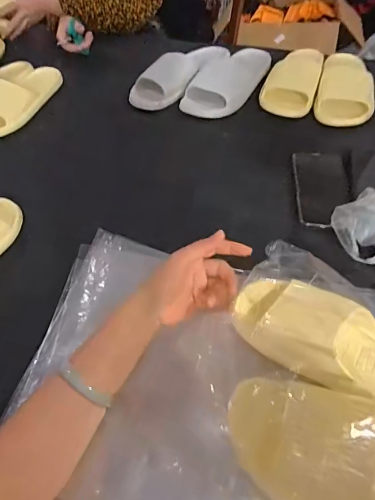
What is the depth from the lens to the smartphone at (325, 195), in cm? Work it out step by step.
Opposite edges: (322, 153), (322, 228)
Physical span across the view ≈ 11.5 cm
Apparent span = 228 - 153 = 75 px
Focal length ≈ 380 px
Distance = focal length · physical span / apparent span = 380 · 11.5 / 75 = 58.3 cm
